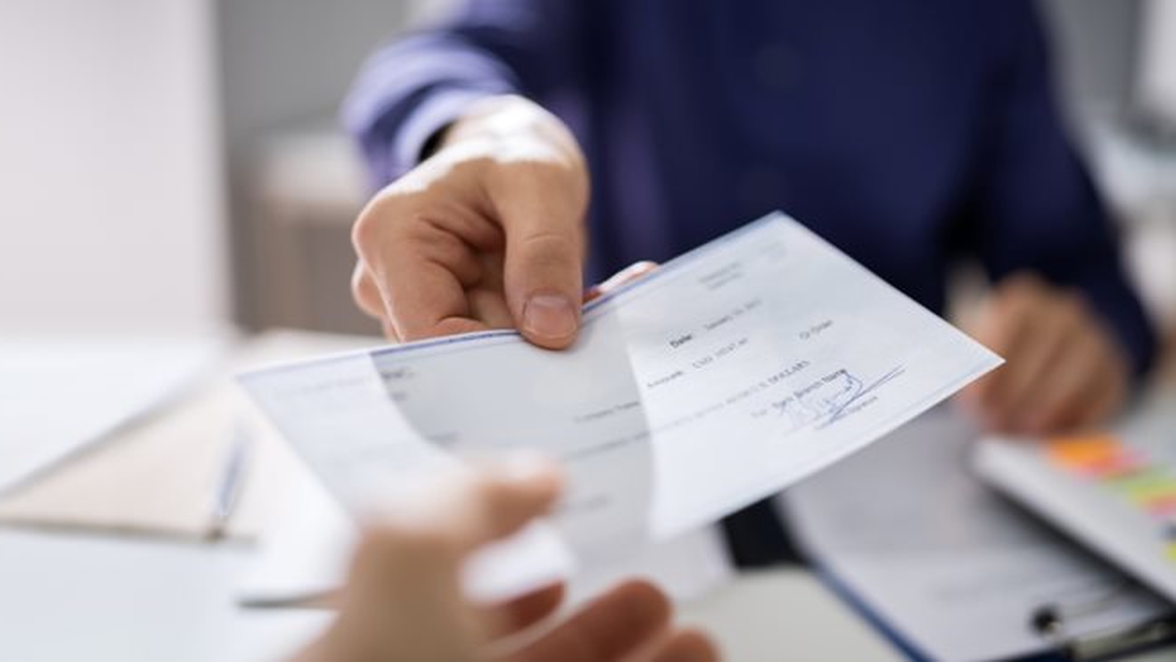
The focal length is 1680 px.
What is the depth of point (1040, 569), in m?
0.683
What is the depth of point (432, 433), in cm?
48.6
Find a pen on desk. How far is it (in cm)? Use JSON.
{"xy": [228, 483], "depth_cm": 74.6}
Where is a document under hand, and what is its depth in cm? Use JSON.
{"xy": [639, 396], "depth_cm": 51.3}
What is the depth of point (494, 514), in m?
0.428
